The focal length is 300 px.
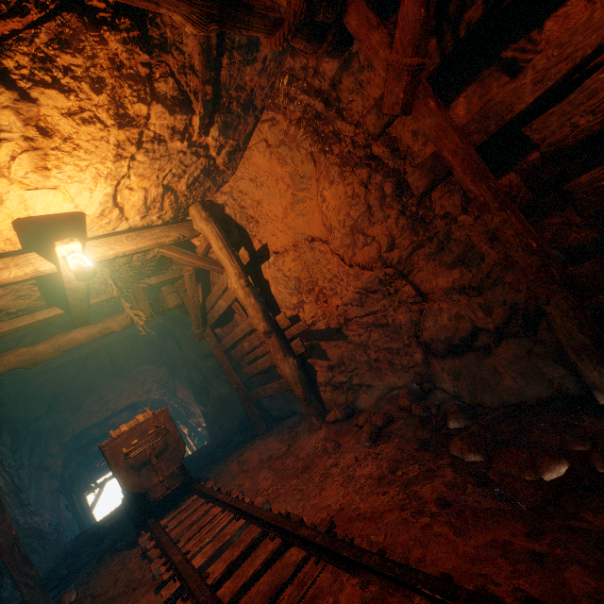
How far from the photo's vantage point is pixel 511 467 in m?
2.04

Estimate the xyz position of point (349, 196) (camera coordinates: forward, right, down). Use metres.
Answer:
(3.71, 0.59, -1.29)

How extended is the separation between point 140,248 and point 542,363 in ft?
17.8

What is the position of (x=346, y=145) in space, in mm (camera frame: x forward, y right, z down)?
(3545, 526, -1833)

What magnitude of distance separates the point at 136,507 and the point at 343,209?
22.2 feet

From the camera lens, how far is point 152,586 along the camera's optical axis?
347 centimetres

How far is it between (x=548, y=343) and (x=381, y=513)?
2063 mm

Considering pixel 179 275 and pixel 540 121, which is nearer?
pixel 540 121

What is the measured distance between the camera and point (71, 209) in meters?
3.94

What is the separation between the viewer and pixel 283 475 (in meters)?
4.19

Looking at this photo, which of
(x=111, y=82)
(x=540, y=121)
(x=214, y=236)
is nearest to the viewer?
(x=540, y=121)

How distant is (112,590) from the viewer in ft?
13.0

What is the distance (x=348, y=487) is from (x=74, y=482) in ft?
44.9

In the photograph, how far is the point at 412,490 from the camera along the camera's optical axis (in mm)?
2289

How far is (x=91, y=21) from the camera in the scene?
2176 millimetres

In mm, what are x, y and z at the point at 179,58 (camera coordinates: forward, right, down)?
(2877, -1164, -2324)

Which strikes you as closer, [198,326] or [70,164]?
[70,164]

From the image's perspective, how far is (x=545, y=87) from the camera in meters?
1.94

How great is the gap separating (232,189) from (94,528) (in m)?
8.92

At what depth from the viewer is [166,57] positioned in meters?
2.78

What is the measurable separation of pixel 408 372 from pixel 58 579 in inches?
290

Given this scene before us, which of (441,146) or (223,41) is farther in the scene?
(223,41)

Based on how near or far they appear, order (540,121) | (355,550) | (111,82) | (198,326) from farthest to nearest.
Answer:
(198,326) → (111,82) → (540,121) → (355,550)
